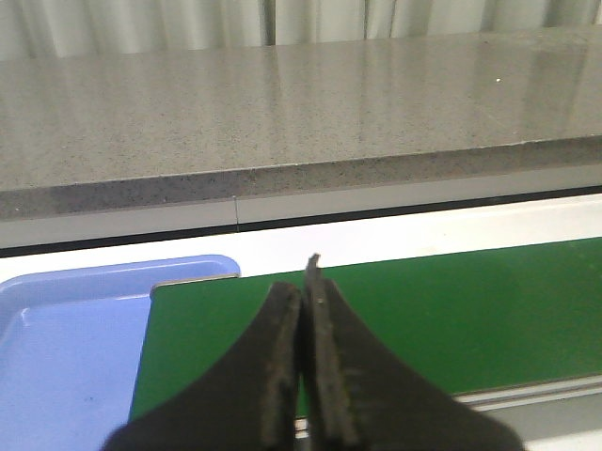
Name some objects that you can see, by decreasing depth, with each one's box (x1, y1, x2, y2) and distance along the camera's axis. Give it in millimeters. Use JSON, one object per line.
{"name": "blue plastic tray", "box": [0, 256, 240, 451], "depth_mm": 460}
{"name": "green board", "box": [131, 238, 602, 418], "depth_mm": 376}

